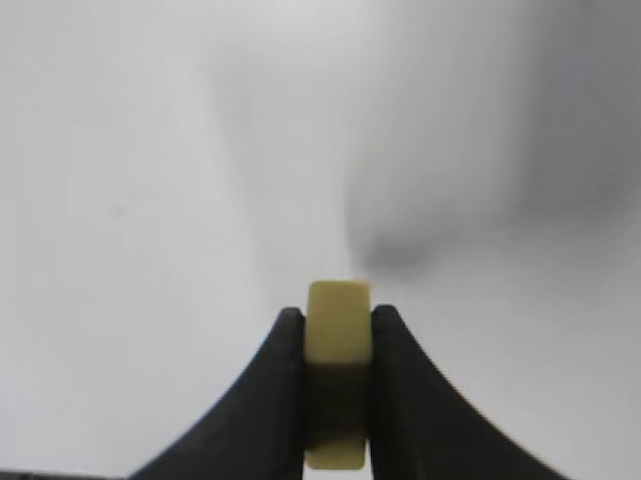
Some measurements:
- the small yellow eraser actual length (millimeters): 36
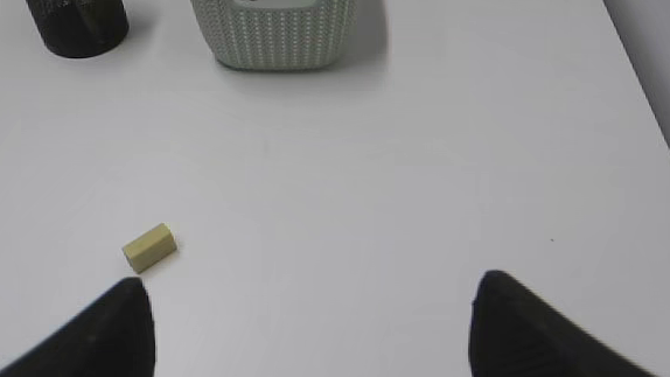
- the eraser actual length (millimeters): 31
